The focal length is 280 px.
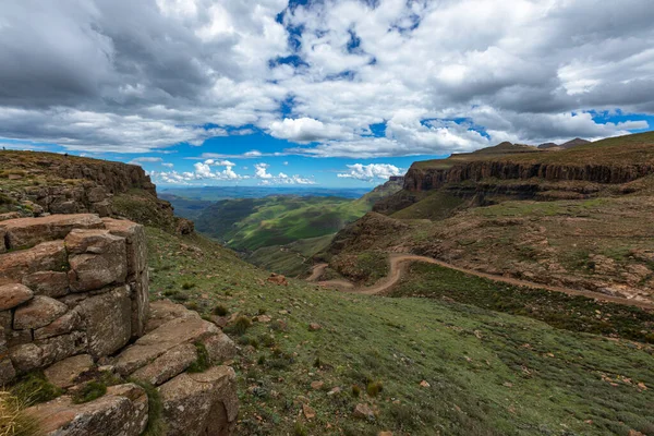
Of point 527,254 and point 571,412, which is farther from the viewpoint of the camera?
point 527,254

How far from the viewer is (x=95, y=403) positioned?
6.28 m

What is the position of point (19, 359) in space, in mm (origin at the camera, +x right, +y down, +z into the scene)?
(-7510, 3443, 6914)

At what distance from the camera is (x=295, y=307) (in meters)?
22.9

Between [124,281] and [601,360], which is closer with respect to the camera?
[124,281]

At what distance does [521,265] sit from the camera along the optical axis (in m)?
51.6

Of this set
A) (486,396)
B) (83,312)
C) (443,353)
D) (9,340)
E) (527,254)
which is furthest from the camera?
(527,254)

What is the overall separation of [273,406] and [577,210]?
89.9 meters

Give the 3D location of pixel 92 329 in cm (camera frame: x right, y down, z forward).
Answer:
(-705, 335, 851)

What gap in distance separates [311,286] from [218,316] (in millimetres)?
24643

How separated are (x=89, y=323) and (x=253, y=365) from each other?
683 centimetres

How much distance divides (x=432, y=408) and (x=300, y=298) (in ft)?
50.7

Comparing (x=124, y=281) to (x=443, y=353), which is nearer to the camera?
(x=124, y=281)

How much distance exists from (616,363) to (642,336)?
36.2 ft

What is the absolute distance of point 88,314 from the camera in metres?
8.44

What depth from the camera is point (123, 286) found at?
385 inches

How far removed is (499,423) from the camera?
14.1 metres

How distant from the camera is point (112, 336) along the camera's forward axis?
30.2ft

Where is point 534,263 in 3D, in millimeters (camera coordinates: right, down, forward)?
(37171, 8098, 50750)

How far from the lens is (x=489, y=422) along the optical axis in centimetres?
1382

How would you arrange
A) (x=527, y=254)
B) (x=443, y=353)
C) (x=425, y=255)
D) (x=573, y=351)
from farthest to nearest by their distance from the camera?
(x=425, y=255), (x=527, y=254), (x=573, y=351), (x=443, y=353)

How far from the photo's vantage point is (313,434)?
9.98 m

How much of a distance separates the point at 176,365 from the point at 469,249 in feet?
219
